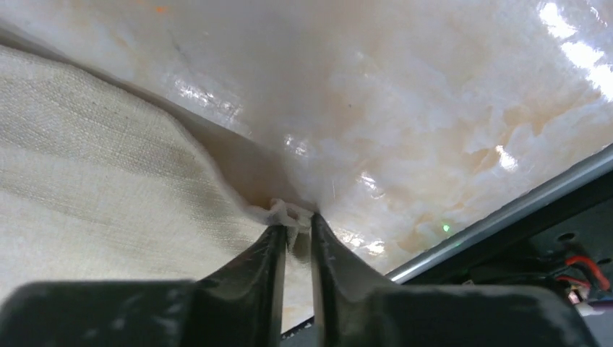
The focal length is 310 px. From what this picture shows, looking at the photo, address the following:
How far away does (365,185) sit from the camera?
13.3 cm

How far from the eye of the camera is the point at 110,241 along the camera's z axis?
15.6 centimetres

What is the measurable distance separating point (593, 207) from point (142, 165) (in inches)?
7.42

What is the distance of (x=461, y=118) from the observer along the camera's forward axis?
0.110 m

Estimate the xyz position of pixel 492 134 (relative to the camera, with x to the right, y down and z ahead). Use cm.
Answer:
(6.9, -1.5, 11.5)

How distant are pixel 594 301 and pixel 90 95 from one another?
1.008ft

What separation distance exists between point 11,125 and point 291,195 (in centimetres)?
10.3

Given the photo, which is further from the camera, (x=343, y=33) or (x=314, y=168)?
(x=314, y=168)

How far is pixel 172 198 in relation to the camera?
133mm

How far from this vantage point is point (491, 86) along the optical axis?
0.332 ft

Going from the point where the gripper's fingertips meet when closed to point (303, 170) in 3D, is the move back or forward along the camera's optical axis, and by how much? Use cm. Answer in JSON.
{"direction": "back", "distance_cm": 2.3}

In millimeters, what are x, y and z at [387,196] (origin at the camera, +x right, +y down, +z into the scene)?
(36, 9, 139)

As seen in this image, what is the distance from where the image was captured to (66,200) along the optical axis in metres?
0.133

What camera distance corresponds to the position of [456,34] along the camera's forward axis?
8.9 centimetres

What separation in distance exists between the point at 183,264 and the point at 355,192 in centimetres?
10.7

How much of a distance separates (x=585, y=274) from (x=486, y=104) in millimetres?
142

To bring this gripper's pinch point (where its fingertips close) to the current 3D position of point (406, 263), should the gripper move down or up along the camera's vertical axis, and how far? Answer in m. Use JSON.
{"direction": "down", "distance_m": 0.030}

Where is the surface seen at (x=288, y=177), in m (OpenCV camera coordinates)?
(-0.008, 0.001, 0.129)

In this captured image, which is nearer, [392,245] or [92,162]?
[92,162]

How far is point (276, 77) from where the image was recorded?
0.098 metres

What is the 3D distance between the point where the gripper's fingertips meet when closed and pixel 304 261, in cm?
3.7

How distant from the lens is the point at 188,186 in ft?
0.423

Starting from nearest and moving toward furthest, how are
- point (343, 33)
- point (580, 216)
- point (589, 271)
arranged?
point (343, 33)
point (580, 216)
point (589, 271)

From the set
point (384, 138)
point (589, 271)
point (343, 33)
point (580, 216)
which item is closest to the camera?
point (343, 33)

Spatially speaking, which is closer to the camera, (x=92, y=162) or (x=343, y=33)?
(x=343, y=33)

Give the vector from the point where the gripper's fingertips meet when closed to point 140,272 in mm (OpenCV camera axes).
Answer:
(-92, 35, 30)

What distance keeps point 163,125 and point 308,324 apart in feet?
0.654
